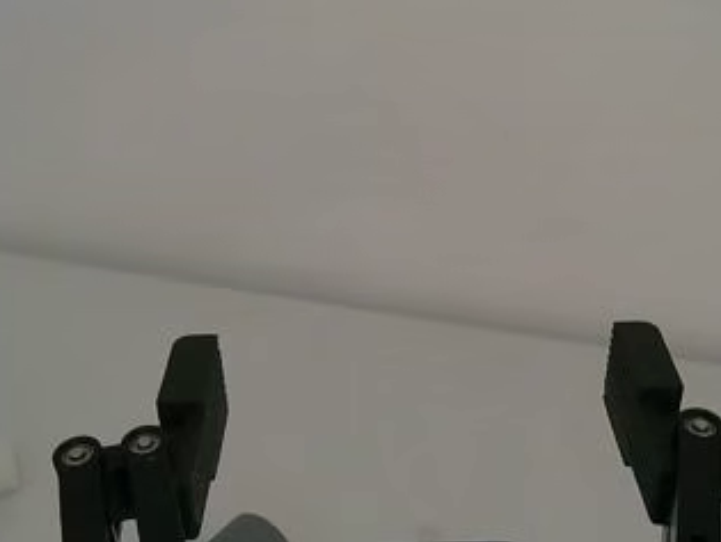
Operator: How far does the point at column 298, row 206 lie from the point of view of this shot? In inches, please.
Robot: 19.1
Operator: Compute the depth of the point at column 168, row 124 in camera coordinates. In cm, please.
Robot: 47.8
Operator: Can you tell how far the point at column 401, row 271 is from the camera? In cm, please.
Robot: 49.3
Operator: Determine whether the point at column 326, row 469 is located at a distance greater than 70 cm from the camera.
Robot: Nope
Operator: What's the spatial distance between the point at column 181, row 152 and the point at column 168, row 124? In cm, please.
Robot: 1.7
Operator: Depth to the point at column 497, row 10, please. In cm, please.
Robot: 40.3
